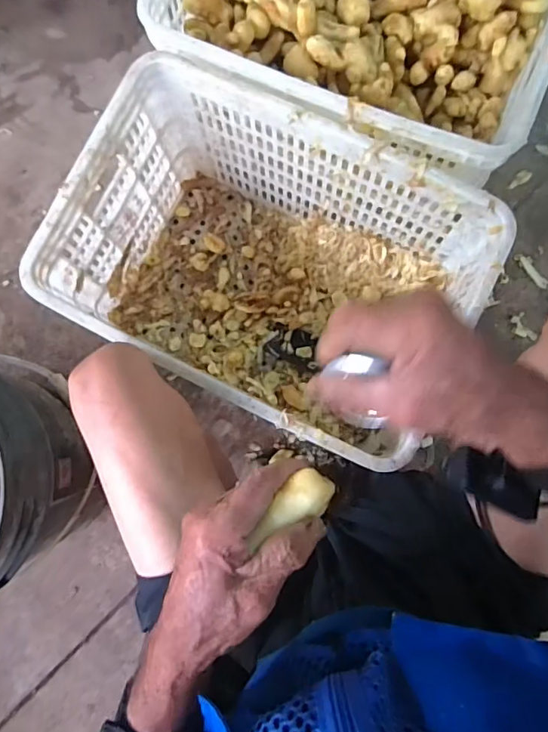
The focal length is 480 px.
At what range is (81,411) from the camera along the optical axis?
1.624 feet

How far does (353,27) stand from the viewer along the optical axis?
69.6 centimetres

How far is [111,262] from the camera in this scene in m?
0.775

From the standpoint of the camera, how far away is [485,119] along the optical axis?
28.29 inches

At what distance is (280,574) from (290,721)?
0.074 meters

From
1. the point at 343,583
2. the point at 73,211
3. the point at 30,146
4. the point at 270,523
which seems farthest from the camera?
the point at 30,146

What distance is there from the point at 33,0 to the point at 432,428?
1.177m

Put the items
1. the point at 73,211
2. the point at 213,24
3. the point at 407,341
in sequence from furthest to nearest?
the point at 213,24, the point at 73,211, the point at 407,341

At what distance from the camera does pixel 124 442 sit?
1.566 ft

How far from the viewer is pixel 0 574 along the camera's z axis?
1.658 ft

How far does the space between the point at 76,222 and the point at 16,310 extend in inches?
13.69

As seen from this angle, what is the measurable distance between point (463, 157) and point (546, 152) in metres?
0.403

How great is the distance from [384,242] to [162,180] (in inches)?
15.06

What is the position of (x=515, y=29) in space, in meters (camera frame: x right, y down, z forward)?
(0.346, -0.480, 0.699)

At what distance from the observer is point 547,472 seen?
0.297m

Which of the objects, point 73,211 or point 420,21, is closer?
point 73,211

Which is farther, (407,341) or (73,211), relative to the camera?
(73,211)

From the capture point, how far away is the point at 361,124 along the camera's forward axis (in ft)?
2.093

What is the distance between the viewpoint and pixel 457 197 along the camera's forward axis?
0.594m

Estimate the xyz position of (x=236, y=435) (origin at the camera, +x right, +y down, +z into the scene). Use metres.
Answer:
(-0.066, 0.123, 0.858)

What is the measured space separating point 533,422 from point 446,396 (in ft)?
0.177

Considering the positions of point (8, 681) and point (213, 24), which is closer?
point (213, 24)

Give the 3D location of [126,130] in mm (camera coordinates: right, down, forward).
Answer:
(-197, -315, 651)
